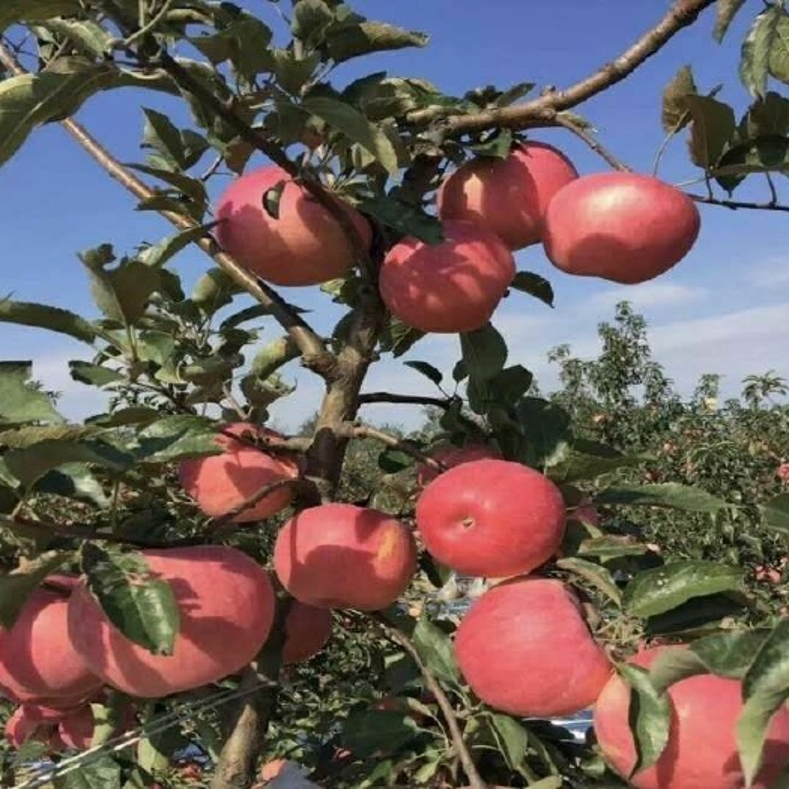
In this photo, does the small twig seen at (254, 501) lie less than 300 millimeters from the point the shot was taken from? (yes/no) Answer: no
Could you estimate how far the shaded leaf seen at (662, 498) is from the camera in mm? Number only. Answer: 790
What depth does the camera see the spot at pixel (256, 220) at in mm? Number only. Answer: 787
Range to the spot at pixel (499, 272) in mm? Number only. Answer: 777
